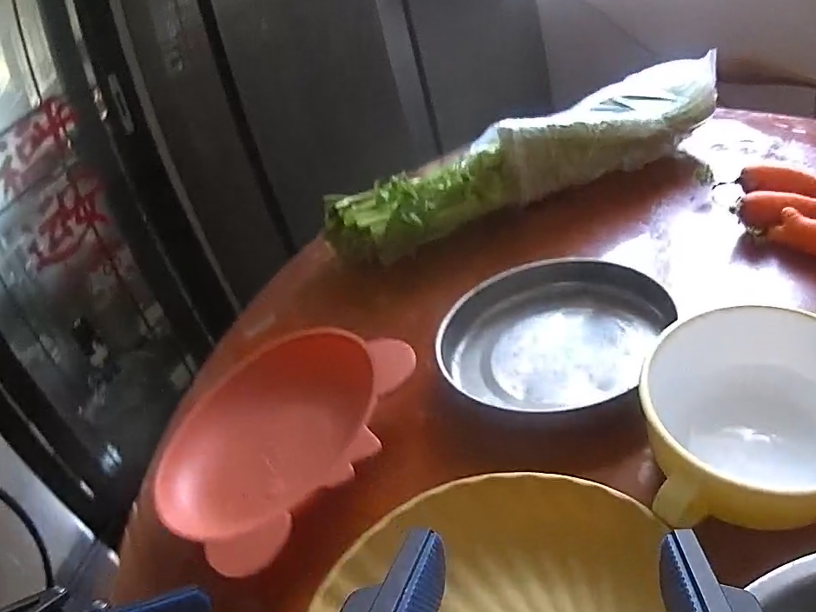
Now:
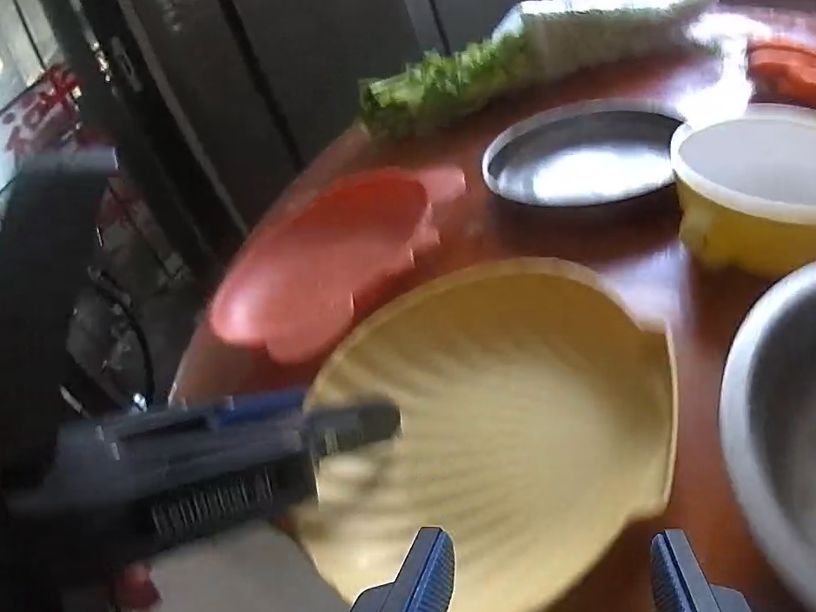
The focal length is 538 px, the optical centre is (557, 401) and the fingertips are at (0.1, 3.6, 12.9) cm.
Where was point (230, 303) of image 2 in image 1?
[174, 473]
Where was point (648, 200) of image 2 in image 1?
[611, 407]
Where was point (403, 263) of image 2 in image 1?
[343, 476]
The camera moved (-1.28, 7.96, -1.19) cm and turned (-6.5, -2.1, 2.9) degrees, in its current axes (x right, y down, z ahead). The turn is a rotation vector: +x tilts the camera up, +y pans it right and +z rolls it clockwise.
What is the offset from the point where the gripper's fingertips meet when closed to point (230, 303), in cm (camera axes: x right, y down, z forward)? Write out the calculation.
In image 1: (174, 473)
Lens distortion: too large to triangulate
Estimated depth ≈ 27.6 cm
Right of the camera ≈ -19.7 cm
Down from the camera ≈ -5.9 cm
Offset = (right, down, depth) − fingertips = (-19.7, -5.9, 27.6) − (0.1, 3.6, 12.9) = (-19.8, -9.5, 14.7) cm
Is that point where the fingertips would close? no
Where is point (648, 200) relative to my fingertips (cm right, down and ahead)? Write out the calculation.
In image 1: (611, 407)
Lens distortion: too large to triangulate
Estimated depth ≈ 26.8 cm
Right of the camera ≈ 4.8 cm
Down from the camera ≈ -10.7 cm
Offset = (right, down, depth) − fingertips = (4.8, -10.7, 26.8) − (0.1, 3.6, 12.9) = (4.7, -14.3, 13.9) cm
Is that point where the fingertips would close? no
